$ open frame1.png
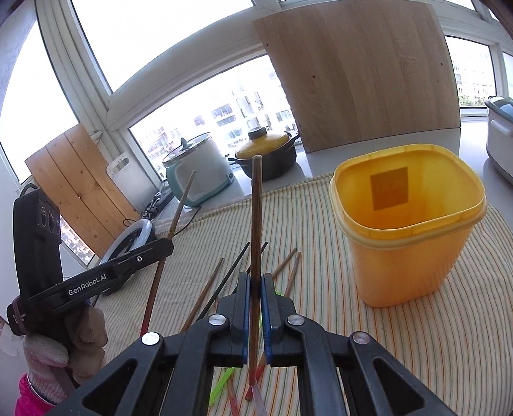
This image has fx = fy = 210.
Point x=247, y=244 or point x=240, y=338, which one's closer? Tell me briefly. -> Looks like point x=240, y=338.
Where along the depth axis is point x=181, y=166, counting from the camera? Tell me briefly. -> Maybe 51.5 centimeters.
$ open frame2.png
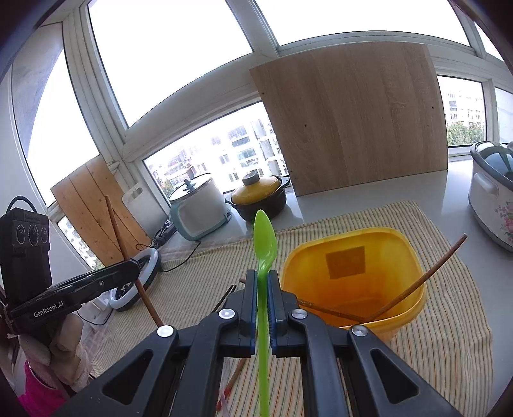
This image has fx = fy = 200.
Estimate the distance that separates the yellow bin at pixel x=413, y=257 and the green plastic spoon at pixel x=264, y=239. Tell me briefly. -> About 15.0 centimeters, straight-line.
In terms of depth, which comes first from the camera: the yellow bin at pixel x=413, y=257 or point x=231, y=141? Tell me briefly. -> The yellow bin at pixel x=413, y=257.
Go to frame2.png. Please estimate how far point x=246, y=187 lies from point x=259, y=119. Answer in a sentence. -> It's about 24.7 centimeters.
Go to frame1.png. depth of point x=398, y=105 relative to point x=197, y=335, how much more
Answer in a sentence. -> My estimate is 37.7 centimeters.
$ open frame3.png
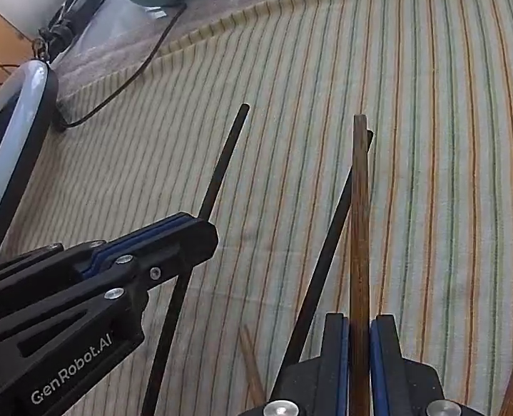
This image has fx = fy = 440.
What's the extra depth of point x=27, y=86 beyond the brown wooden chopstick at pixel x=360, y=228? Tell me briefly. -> About 20.7 centimeters further away.
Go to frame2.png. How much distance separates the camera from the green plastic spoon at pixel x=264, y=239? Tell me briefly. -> Looks like 13.4 centimeters.
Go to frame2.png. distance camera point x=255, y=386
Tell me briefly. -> Around 21.6 centimeters.
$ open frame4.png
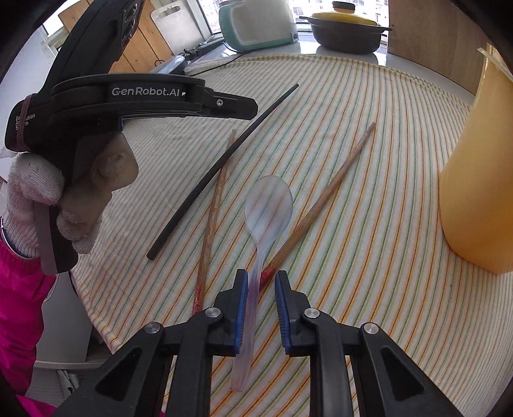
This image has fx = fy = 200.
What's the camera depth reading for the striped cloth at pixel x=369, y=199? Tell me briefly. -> Approximately 13.5 centimeters.
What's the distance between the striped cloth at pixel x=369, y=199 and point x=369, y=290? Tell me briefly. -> Roughly 6.9 centimeters in a straight line.
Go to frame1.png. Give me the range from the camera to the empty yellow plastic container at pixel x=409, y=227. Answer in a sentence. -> It's roughly 11.0 centimeters from the lens.
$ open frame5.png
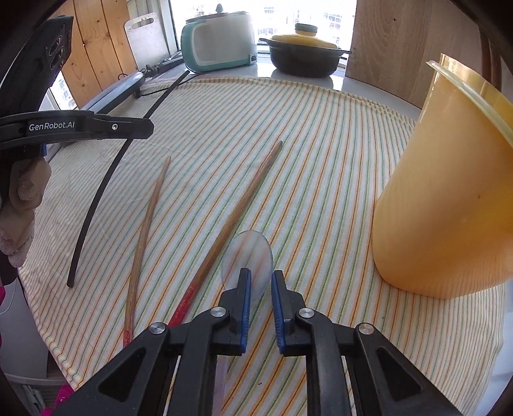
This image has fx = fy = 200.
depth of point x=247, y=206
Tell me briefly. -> About 16.0 centimeters from the camera.
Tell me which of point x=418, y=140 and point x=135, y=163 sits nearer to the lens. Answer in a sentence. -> Point x=418, y=140 is the nearer one.
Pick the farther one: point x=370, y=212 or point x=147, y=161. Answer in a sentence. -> I think point x=147, y=161.
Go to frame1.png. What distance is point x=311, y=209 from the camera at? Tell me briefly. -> Estimated at 38.4 centimeters.
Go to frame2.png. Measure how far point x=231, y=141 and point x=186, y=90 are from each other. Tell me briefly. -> Estimated: 24.9 centimeters.
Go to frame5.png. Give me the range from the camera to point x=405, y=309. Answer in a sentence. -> It's roughly 11.2 centimeters from the lens.
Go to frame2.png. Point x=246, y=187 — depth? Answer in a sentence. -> I'd estimate 55.0 centimeters.
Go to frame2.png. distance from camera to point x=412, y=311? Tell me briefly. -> Approximately 10.9 centimeters.
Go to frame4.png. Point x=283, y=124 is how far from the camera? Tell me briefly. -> Roughly 18.6 centimeters from the viewpoint.
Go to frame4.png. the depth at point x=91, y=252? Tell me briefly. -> About 18.3 centimeters.
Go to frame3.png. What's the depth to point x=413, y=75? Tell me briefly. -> Looks like 20.9 centimeters.
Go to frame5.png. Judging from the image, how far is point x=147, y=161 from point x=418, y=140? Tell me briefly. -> Close to 25.0 centimeters.
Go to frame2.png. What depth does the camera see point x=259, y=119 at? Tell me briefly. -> Estimated at 58.8 centimeters.
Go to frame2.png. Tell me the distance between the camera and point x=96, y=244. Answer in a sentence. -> That's 52.5 centimeters.
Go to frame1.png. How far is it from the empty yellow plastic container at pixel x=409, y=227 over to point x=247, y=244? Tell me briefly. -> About 29.2 centimeters, straight-line.
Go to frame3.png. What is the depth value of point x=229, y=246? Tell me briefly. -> Around 22.1 centimeters.
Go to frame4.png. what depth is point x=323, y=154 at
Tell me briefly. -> 16.0 centimeters or so.
